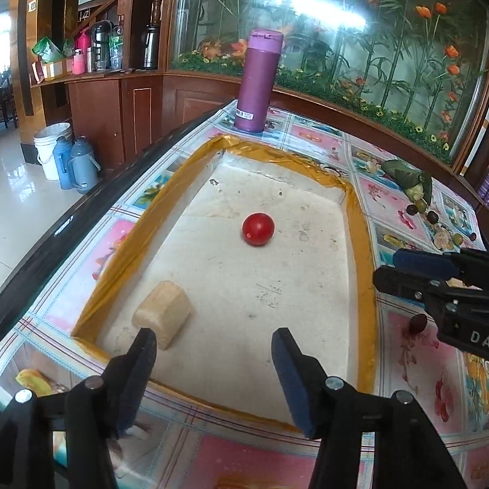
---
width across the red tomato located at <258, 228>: 1.2 inches.
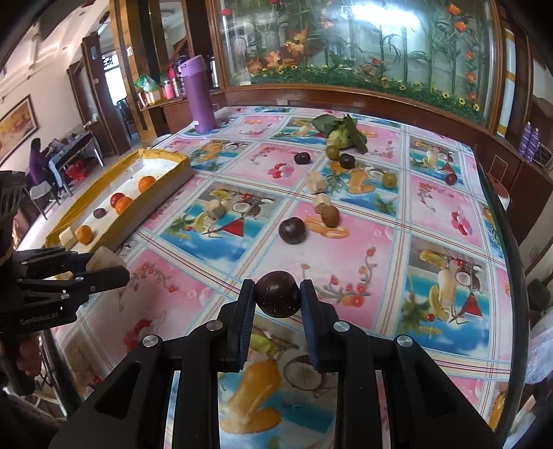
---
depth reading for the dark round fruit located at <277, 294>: 4.3 inches.
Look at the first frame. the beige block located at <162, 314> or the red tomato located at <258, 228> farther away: The red tomato.
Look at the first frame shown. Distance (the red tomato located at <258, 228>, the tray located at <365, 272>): 4.2 inches.
